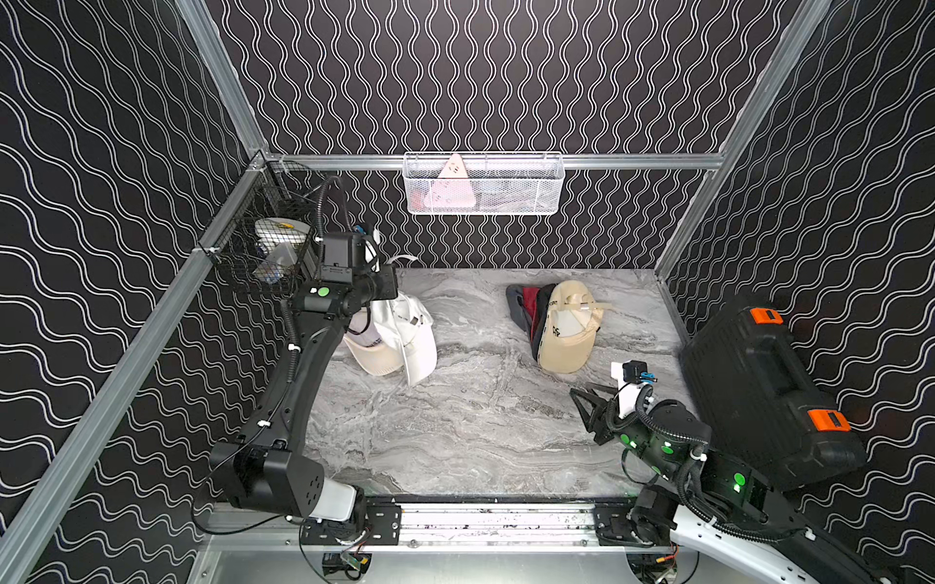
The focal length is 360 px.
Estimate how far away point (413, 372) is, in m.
0.958
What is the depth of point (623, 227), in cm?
114.5
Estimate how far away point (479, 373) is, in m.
0.990
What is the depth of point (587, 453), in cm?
86.0
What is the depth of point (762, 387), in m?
0.718
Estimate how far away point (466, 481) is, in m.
0.820
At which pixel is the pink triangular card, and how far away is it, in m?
(447, 194), 0.894 m
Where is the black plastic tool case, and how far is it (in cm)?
(747, 367), 75.6 cm
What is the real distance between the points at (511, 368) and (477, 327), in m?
0.169
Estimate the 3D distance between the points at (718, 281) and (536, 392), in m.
0.577
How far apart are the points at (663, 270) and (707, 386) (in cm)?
48.0
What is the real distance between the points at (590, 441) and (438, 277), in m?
0.675
